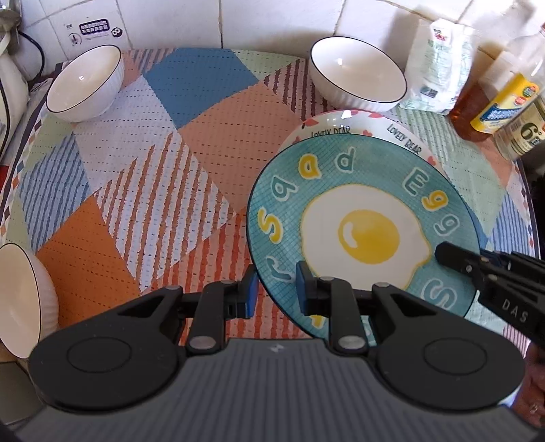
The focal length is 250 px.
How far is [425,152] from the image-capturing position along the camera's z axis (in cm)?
24.3

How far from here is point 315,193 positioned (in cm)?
20.6

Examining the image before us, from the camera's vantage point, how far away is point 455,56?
0.726ft

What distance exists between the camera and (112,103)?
0.274 metres

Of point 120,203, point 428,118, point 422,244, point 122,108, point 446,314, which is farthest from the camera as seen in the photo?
point 428,118

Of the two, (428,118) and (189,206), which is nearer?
(189,206)

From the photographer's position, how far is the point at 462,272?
150 mm

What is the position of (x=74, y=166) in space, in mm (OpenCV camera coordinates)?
(-252, -55, 243)

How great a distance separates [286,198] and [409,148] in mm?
161

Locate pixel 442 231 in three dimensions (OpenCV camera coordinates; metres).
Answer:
(0.146, 0.019, 0.186)

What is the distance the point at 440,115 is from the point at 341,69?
0.617 ft

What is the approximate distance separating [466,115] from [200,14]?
1.345ft

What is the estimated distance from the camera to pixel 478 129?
0.282 meters

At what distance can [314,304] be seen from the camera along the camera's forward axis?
0.318ft

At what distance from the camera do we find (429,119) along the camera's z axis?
1.031 feet

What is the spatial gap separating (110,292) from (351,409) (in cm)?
25.1

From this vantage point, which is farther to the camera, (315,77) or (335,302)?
(315,77)

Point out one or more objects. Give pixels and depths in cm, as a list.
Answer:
- egg plate (361, 217): 20.1 cm
